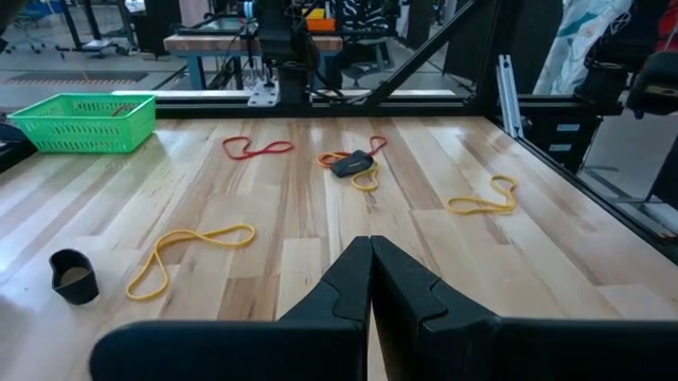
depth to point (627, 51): 23.7 inches
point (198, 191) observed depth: 15.9 inches
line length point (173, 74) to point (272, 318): 171.0 inches
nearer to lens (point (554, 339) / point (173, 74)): Point (554, 339)
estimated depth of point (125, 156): 18.8 inches
